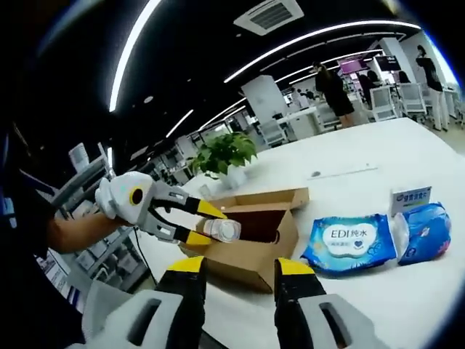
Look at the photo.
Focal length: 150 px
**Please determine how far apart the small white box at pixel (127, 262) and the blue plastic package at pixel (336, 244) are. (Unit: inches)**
About 104.7 inches

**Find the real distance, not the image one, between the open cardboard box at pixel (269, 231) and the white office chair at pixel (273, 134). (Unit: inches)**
About 129.3 inches

